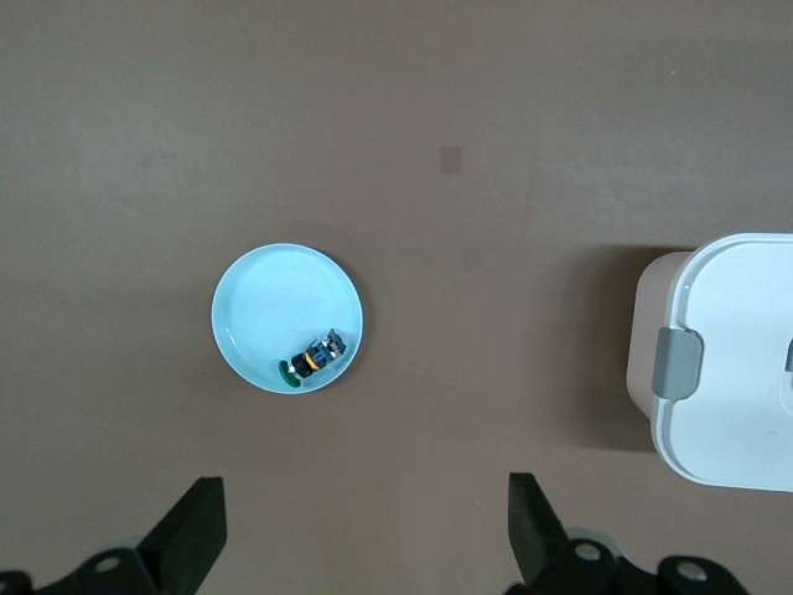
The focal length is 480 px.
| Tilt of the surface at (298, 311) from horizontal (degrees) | 0 |
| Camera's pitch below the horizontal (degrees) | 81 |
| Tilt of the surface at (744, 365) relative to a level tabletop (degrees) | 1 |
